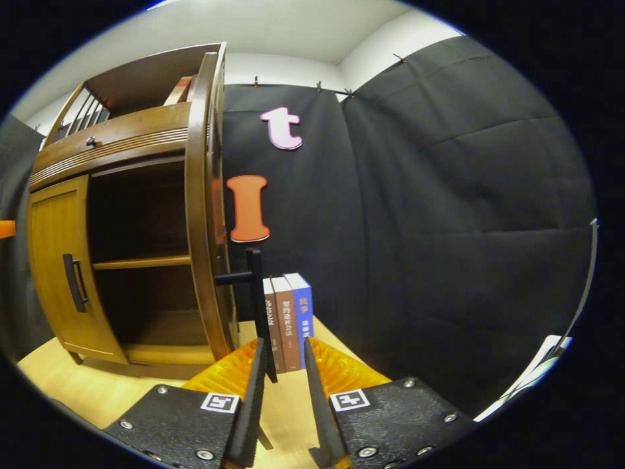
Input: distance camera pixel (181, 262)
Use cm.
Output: About 31.6 cm.
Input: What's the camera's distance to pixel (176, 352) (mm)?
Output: About 358 mm.
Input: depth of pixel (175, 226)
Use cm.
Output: About 60.0 cm.
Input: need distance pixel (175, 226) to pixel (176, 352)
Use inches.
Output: About 18.0 in.
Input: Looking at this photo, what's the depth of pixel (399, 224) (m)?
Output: About 0.800 m.
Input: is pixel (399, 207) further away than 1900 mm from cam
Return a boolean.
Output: False
